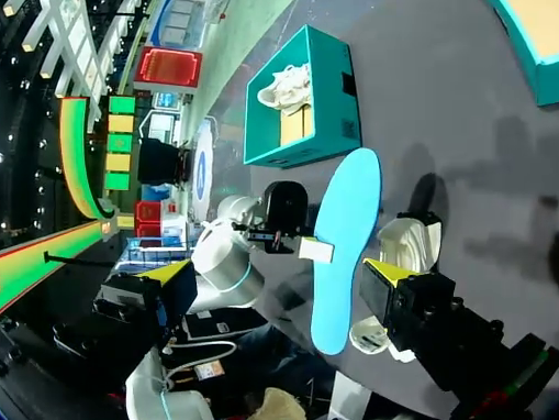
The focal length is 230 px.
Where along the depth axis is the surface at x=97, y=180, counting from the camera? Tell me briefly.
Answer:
606.5cm.
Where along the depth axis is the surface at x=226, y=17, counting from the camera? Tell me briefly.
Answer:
439.7cm.
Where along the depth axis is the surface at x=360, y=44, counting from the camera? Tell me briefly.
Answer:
45.2cm.
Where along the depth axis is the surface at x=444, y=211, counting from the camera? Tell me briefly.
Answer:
33.2cm.
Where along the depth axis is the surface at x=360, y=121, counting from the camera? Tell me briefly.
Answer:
49.1cm.
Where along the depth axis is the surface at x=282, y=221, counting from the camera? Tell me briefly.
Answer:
35.1cm.
